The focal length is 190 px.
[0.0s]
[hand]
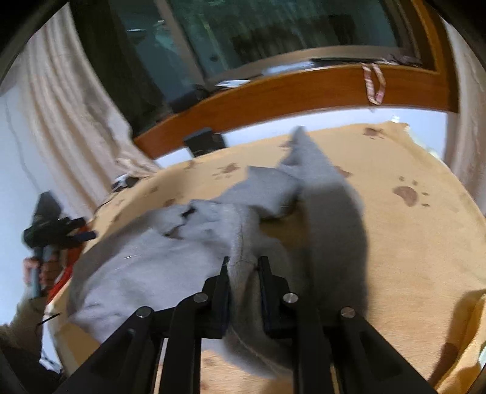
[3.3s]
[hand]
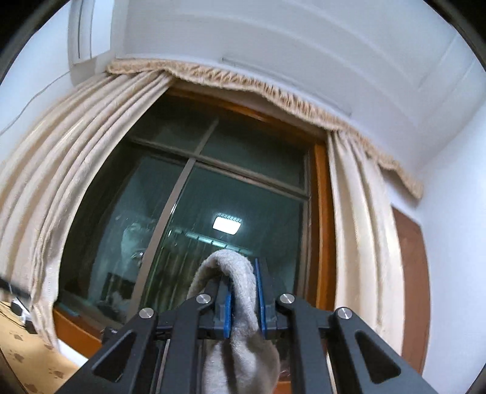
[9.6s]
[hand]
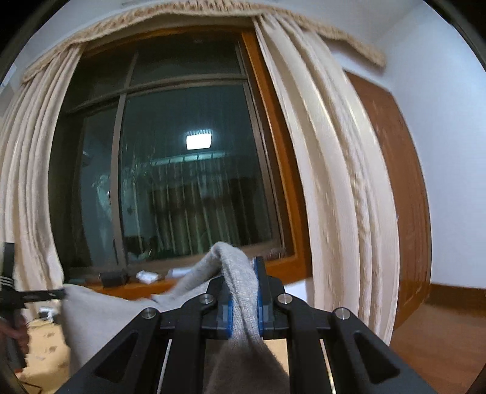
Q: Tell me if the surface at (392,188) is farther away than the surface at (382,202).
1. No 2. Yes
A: 2.
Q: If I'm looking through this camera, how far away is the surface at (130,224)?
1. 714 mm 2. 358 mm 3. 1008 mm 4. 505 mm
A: 1.
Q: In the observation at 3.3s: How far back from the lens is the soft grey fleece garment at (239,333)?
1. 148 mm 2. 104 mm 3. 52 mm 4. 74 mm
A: 4.
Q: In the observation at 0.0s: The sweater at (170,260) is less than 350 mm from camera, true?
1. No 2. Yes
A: 2.
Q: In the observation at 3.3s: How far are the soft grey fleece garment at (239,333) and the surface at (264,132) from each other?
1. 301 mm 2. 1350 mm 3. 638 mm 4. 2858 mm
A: 2.
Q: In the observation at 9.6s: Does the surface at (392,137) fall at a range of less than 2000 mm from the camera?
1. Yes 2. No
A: 1.
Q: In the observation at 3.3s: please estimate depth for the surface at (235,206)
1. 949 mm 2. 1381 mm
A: 1.
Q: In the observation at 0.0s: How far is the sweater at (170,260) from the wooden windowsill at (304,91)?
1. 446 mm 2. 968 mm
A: 1.
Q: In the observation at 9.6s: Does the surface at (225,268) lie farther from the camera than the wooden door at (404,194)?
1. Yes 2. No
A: 2.
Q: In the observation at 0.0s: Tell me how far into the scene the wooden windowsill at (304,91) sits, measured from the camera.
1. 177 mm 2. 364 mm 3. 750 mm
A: 2.
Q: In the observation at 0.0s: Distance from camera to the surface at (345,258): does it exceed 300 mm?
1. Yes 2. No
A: 2.
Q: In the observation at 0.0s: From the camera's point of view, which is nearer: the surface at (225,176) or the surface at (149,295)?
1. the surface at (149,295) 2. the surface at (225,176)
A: 1.
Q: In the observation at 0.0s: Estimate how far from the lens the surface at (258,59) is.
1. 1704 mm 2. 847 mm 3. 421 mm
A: 3.
